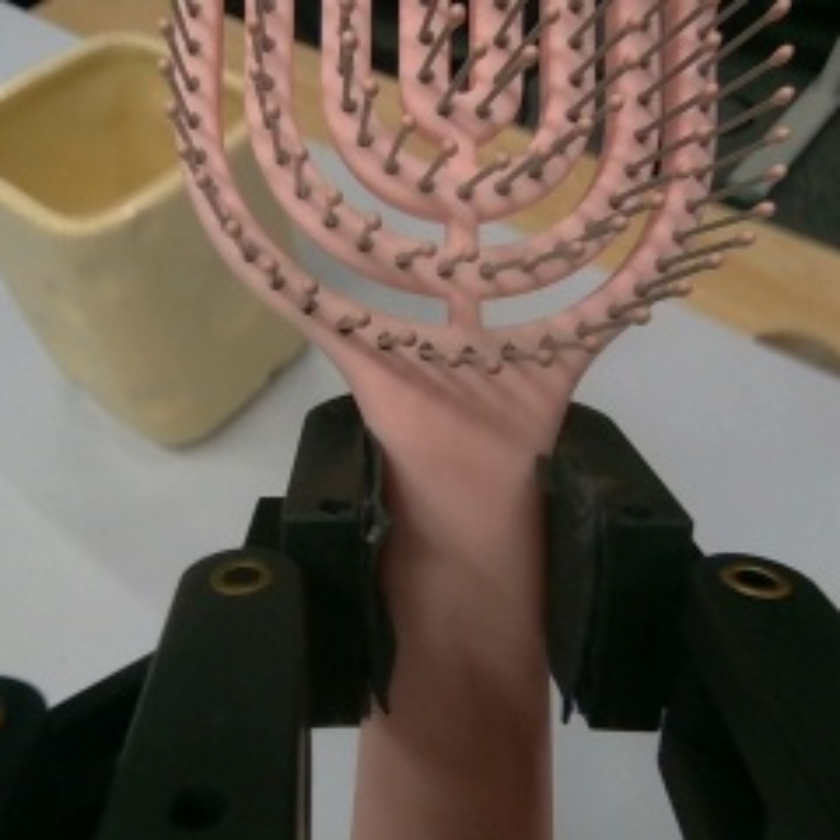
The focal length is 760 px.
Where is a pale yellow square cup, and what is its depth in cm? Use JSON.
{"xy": [54, 152], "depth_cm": 25.7}
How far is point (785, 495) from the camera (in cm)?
27.1
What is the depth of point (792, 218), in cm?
125.6
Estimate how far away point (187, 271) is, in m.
0.23
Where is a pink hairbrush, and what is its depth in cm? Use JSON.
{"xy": [463, 383], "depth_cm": 7.5}
